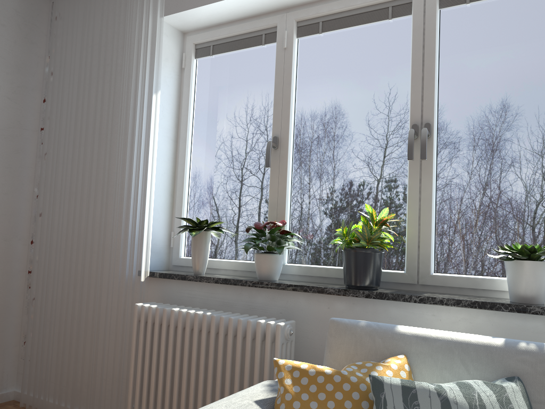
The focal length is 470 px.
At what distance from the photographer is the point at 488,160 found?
2090 mm

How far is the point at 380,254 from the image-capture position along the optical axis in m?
2.09

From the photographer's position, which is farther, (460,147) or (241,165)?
(241,165)

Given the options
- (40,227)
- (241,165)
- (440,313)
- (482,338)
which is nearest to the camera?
(482,338)

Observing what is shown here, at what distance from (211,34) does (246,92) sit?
47cm

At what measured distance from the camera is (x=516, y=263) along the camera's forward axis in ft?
5.87

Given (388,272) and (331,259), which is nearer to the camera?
(388,272)

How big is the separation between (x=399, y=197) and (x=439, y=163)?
238mm

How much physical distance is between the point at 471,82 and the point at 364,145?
22.0 inches

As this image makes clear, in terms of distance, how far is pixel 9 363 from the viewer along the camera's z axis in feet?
10.4

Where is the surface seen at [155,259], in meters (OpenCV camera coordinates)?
(-0.70, 0.28, 2.81)

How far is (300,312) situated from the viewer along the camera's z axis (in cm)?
220

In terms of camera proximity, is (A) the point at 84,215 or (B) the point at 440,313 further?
(A) the point at 84,215

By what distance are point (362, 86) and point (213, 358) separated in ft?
5.01

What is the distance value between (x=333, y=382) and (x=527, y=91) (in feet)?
4.95

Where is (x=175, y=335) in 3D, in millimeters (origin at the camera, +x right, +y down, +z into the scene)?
(-479, 603, 2325)

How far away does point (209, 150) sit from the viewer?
9.45 feet

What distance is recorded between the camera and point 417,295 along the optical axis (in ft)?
6.27

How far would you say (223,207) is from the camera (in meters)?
2.79

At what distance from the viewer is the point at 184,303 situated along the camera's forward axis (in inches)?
100

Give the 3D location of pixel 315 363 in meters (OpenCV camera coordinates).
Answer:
(0.20, 0.68, 2.14)

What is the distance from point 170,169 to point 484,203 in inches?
70.6

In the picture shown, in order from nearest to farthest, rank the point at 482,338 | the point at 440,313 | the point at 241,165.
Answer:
the point at 482,338
the point at 440,313
the point at 241,165
